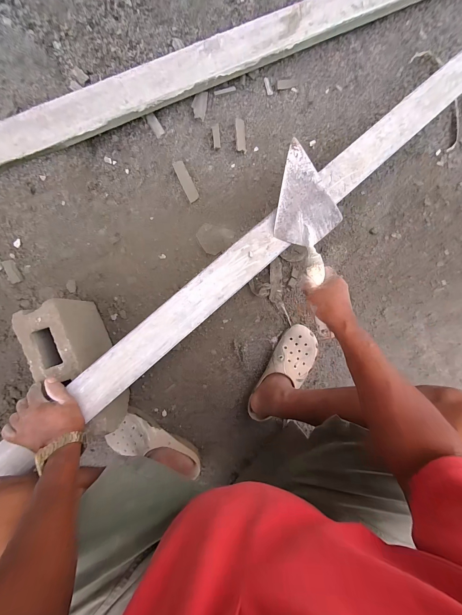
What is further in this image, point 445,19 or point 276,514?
point 445,19

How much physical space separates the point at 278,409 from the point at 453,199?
0.82 m

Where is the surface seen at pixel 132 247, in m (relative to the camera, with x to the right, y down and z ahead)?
(-0.268, -0.164, 0.690)

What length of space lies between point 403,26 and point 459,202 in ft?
1.81

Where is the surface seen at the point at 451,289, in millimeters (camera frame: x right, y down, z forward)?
(642, -52, 742)

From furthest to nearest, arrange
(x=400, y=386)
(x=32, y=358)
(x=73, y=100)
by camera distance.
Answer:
(x=73, y=100), (x=32, y=358), (x=400, y=386)

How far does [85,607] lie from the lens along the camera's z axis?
322 mm

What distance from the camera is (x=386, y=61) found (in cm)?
76.6

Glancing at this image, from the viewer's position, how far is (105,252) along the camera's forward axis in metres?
0.67

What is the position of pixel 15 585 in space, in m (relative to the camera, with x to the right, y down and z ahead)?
(-0.206, 0.266, 0.243)

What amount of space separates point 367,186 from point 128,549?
3.242 feet

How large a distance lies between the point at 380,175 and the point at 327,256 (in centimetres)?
29.9

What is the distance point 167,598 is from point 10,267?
2.526 feet

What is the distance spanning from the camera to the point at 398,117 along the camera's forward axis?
1.899 feet

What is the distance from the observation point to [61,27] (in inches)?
24.06

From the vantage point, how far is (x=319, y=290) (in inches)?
17.50

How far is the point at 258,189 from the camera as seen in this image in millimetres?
723

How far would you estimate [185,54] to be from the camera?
60.7 cm

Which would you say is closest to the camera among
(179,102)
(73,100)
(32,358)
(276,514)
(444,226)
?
(276,514)

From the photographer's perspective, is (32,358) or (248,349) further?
(248,349)

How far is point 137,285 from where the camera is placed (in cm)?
69.5

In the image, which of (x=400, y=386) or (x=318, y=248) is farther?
(x=318, y=248)

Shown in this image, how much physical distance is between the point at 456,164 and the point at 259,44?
677 millimetres
